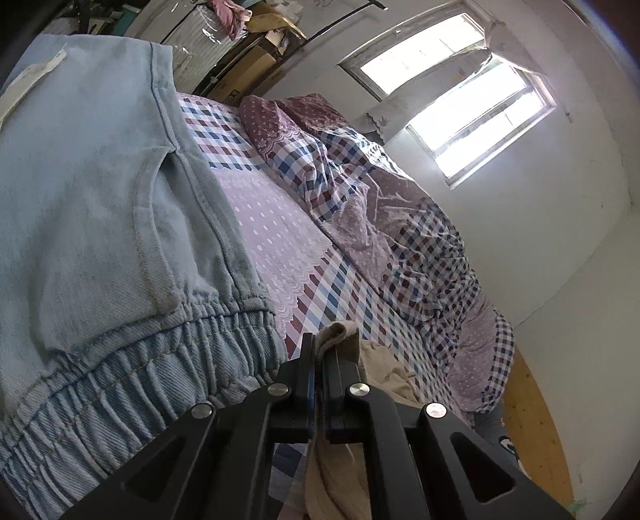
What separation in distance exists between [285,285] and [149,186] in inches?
9.18

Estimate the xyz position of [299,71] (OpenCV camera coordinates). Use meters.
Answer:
(-0.086, -1.161, 1.025)

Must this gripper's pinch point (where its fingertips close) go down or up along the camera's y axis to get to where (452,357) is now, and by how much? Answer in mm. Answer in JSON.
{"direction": "down", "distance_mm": 281}

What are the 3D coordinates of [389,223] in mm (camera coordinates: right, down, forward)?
(250, -182, 783)

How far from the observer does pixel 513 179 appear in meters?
1.019

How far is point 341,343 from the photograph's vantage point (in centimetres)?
10.5

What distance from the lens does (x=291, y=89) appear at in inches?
42.31

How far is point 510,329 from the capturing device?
0.902 metres

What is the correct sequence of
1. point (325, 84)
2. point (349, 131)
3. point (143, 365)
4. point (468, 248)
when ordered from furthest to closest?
1. point (468, 248)
2. point (325, 84)
3. point (349, 131)
4. point (143, 365)

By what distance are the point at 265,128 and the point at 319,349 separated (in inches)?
25.04

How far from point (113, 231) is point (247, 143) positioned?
1.840ft

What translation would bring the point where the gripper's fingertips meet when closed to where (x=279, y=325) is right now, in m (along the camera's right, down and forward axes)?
(-0.035, 0.015, 0.116)

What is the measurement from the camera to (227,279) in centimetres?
12.5

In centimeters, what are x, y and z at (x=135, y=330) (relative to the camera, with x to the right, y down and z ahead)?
(-6.2, 1.8, 6.7)

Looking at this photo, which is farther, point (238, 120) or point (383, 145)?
point (383, 145)

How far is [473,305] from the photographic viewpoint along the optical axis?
3.283 ft

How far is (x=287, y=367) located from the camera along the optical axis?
0.092m

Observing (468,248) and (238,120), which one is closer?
(238,120)

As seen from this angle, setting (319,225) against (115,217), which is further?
(319,225)

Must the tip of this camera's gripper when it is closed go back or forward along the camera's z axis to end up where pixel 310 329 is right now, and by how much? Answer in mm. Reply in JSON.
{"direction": "forward", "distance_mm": 172}

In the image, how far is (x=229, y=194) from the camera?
0.342 meters

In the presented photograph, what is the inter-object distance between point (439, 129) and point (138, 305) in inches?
62.45

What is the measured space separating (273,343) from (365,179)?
2.527 feet

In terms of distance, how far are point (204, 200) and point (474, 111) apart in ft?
5.443

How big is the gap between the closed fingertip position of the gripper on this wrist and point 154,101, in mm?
228

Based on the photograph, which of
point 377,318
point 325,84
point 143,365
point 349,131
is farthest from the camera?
point 325,84

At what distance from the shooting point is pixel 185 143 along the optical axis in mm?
150
